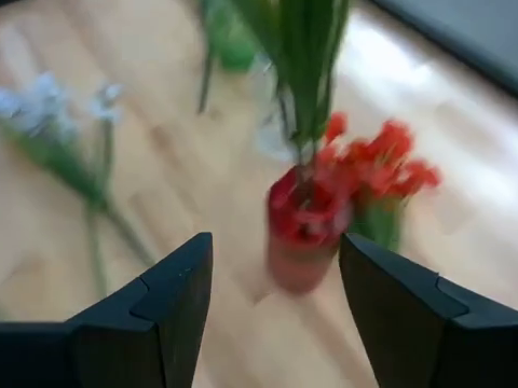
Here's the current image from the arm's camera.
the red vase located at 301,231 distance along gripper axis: 3 inches
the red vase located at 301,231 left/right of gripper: right
